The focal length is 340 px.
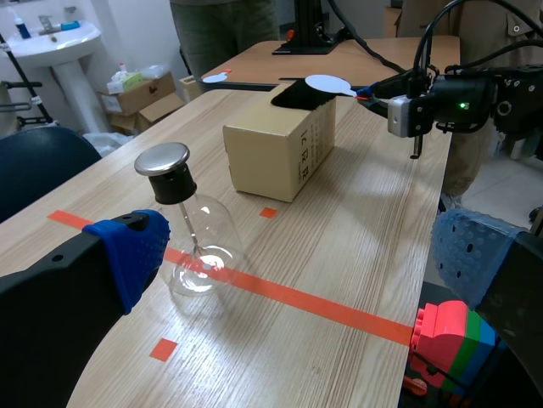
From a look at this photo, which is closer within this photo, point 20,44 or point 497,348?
point 497,348

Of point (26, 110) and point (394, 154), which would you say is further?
point (26, 110)

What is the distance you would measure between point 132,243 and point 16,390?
0.130 ft

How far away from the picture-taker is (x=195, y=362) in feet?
0.995

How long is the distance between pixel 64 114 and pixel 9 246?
2192 millimetres

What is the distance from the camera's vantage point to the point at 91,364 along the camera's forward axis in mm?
312

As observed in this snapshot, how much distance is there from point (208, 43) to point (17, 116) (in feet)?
5.009

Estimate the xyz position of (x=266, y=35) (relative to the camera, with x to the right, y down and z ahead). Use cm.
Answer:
(-2.8, -67.4, 127.2)

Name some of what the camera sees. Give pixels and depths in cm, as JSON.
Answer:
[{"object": "box", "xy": [280, 150], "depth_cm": 42.1}, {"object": "grey block", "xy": [406, 116], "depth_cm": 35.1}, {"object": "green light", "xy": [463, 107], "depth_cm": 36.7}]

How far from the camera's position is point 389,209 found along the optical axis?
1.426ft

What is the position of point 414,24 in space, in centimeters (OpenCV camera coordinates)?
(42.9, -57.1, 100.9)

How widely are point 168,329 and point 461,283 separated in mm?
303

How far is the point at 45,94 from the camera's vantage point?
2136mm

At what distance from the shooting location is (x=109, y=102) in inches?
83.92

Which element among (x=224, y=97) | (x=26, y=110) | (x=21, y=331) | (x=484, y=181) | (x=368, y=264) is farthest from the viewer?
(x=26, y=110)

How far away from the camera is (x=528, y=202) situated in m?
1.515

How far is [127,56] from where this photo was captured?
2183 millimetres

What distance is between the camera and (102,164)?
0.614m
